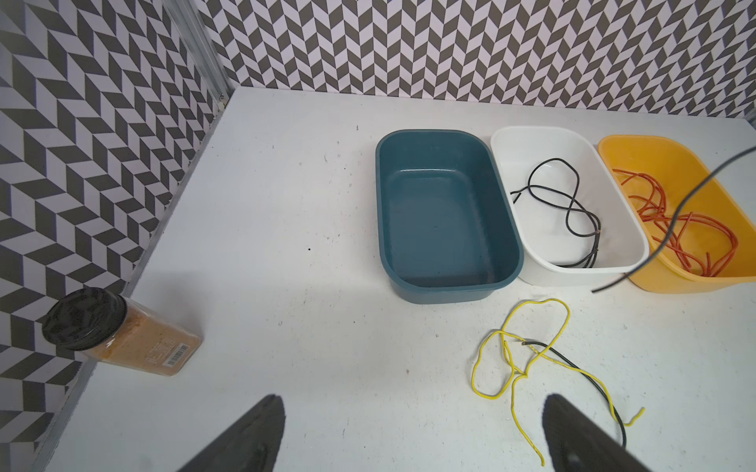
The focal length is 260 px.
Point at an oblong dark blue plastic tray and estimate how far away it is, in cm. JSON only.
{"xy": [450, 243], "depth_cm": 37.8}
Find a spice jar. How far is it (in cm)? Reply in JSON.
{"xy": [98, 323], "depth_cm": 20.0}
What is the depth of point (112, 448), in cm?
24.3
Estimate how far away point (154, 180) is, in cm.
41.0
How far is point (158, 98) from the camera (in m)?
0.414
